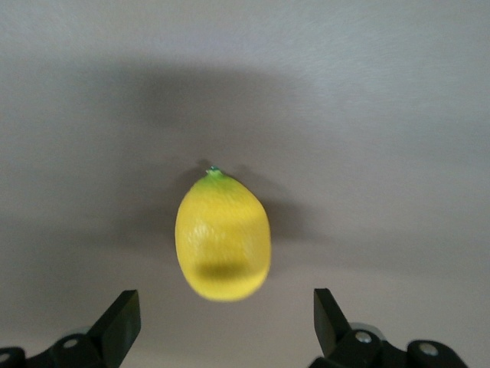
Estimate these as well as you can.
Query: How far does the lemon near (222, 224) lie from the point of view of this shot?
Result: 19.8 centimeters
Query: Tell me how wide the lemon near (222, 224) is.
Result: 6.8 centimeters
